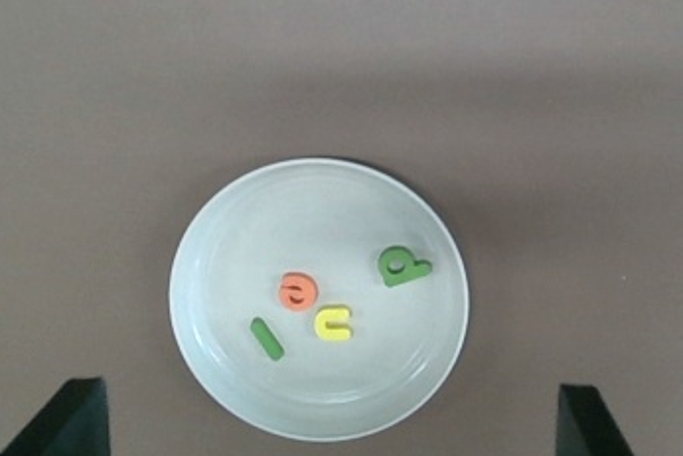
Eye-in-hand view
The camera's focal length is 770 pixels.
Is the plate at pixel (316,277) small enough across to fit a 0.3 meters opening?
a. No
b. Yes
b. Yes
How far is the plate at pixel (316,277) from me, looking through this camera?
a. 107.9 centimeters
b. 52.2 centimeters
b. 52.2 centimeters
